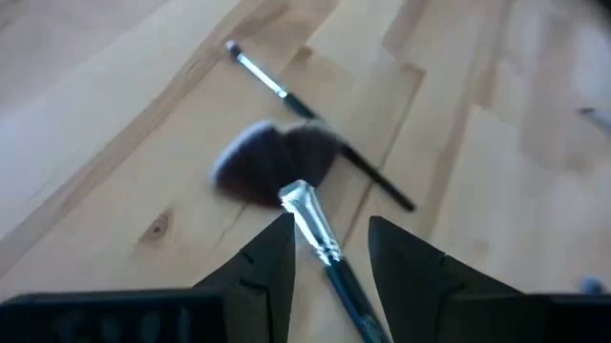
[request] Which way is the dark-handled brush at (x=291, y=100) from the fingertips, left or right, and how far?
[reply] 0.021 m left.
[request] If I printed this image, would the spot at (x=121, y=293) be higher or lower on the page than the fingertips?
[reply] Lower.
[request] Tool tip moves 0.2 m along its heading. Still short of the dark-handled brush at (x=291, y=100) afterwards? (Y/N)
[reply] N.
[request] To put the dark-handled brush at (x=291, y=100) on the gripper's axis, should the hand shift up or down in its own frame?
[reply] Up.
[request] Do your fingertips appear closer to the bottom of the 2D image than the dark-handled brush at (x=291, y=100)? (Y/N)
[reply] Y.
